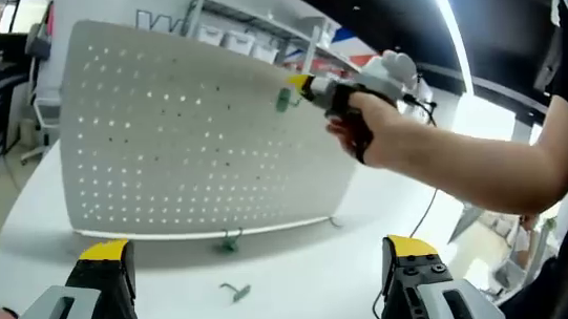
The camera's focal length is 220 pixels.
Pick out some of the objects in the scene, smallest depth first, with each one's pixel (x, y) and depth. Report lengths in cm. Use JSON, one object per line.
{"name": "white pegboard", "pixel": [162, 134], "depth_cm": 32.3}
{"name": "green hook", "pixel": [229, 245], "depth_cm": 43.5}
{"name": "white storage bin", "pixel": [207, 34], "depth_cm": 200.3}
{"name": "white storage bin", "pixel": [237, 42], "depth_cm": 214.9}
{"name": "white storage bin", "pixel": [263, 52], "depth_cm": 232.4}

